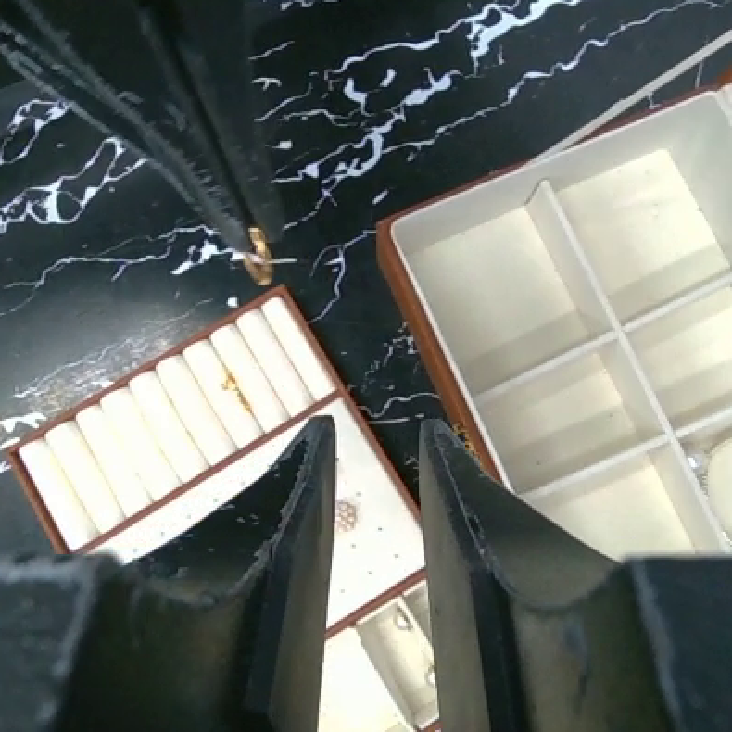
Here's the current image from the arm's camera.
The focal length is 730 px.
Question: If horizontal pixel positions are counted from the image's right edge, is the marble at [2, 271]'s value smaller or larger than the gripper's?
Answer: larger

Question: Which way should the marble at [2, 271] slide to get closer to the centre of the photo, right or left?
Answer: right

